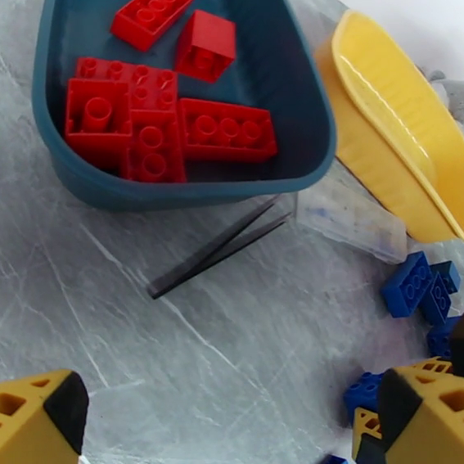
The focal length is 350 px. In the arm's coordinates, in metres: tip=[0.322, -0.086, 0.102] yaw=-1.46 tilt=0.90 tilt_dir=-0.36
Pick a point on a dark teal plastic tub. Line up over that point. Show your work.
Dark teal plastic tub: pixel (272, 76)
Going straight down, the gripper lands at: (148, 359)
Offset right in the image ≈ 0.063 m
Offset up in the image ≈ 0.184 m
Image right, in the arm's axes = (cos(yaw), sin(yaw)) = (cos(-1.46), sin(-1.46)) = (0.111, -0.994)
Image up, in the arm's axes = (-sin(yaw), cos(yaw)) = (0.994, 0.111)
Move = offset right · image right + offset up · image up = 0.063 · (0.111, -0.994) + 0.184 · (0.994, 0.111) = (0.190, -0.042) m
New position = tip + move = (0.322, -0.086) + (0.190, -0.042) = (0.512, -0.128) m
Length of the move = √(0.190² + (-0.042)²) = 0.195 m
Lined up before moving (within 0.02 m)? 0.195 ≥ 0.02, so no
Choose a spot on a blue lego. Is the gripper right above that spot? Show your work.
Blue lego: pixel (403, 290)
Going straight down, the gripper lands at: (148, 359)
Offset right in the image ≈ 0.210 m
Offset up in the image ≈ 0.044 m
Image right, in the arm's axes = (cos(yaw), sin(yaw)) = (cos(-1.46), sin(-1.46)) = (0.111, -0.994)
Image up, in the arm's axes = (-sin(yaw), cos(yaw)) = (0.994, 0.111)
Move = offset right · image right + offset up · image up = 0.210 · (0.111, -0.994) + 0.044 · (0.994, 0.111) = (0.067, -0.204) m
New position = tip + move = (0.322, -0.086) + (0.067, -0.204) = (0.389, -0.290) m
Length of the move = √(0.067² + (-0.204)²) = 0.215 m
Lined up (within 0.02 m)? 0.215 ≥ 0.02, so no
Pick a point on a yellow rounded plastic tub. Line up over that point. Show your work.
Yellow rounded plastic tub: pixel (388, 109)
Going straight down, the gripper lands at: (148, 359)
Offset right in the image ≈ 0.257 m
Offset up in the image ≈ 0.255 m
Image right, in the arm's axes = (cos(yaw), sin(yaw)) = (cos(-1.46), sin(-1.46)) = (0.111, -0.994)
Image up, in the arm's axes = (-sin(yaw), cos(yaw)) = (0.994, 0.111)
Move = offset right · image right + offset up · image up = 0.257 · (0.111, -0.994) + 0.255 · (0.994, 0.111) = (0.282, -0.227) m
New position = tip + move = (0.322, -0.086) + (0.282, -0.227) = (0.604, -0.313) m
Length of the move = √(0.282² + (-0.227)²) = 0.362 m
Lined up before moving (within 0.02 m)? 0.362 ≥ 0.02, so no
